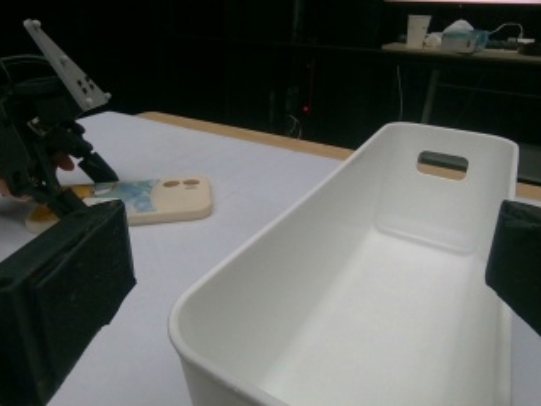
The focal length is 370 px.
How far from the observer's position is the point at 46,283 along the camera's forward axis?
0.061 m

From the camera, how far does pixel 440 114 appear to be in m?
1.738

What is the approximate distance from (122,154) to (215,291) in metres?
0.418

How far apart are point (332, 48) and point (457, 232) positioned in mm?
984

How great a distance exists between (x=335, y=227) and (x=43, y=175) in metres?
0.236

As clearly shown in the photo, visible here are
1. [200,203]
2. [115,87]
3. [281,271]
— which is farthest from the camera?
[115,87]

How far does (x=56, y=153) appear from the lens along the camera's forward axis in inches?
13.19

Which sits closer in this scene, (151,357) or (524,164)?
(151,357)

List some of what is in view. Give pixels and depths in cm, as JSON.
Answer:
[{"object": "empty bin", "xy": [394, 286], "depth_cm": 27.5}]

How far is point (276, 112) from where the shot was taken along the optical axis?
201.0cm

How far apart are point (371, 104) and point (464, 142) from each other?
157.0cm

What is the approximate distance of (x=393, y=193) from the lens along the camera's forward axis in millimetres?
340

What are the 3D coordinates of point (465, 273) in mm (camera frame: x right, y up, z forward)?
(156, -56, 289)

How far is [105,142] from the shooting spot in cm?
54.4

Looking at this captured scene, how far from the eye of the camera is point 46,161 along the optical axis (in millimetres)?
303

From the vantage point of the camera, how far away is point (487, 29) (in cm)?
148.0

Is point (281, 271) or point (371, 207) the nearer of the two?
point (281, 271)

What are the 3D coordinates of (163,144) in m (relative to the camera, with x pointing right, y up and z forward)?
(-0.158, 0.086, 0.545)
